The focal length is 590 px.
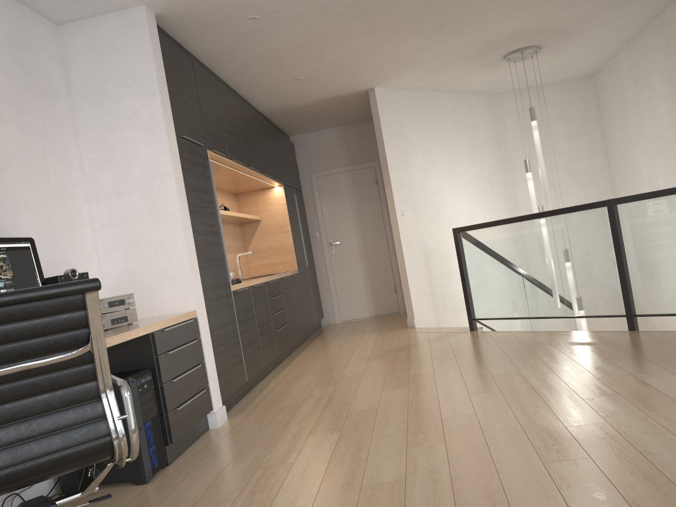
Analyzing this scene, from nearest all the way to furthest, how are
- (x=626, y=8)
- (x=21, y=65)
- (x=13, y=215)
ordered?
1. (x=13, y=215)
2. (x=21, y=65)
3. (x=626, y=8)

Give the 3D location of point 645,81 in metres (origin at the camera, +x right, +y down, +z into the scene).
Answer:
(3.26, -1.82, 6.21)

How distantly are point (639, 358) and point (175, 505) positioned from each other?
9.11 feet

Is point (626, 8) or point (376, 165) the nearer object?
point (626, 8)

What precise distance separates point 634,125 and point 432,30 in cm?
309

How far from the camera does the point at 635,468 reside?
6.89ft

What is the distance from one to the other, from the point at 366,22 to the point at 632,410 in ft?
11.0

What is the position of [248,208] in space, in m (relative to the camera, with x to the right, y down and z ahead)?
(-1.08, -0.54, 7.07)

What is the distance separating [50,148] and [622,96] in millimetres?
6215

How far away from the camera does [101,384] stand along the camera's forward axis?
1.79 m

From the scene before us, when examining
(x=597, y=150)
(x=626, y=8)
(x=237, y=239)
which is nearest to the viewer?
(x=626, y=8)

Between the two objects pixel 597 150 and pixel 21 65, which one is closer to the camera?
pixel 21 65

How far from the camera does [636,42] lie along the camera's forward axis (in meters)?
6.26

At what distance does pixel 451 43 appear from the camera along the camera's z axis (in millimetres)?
5463

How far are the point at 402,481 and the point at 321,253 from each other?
596cm

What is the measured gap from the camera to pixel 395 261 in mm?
8070

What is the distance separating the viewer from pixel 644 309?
14.2 feet

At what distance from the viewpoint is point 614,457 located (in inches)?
87.6

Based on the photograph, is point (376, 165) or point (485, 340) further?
point (376, 165)

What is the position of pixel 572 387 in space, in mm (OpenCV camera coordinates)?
(1283, 737, 3210)

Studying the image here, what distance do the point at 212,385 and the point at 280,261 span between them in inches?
134

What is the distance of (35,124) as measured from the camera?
3.36 meters

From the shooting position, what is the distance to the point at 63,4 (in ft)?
11.5
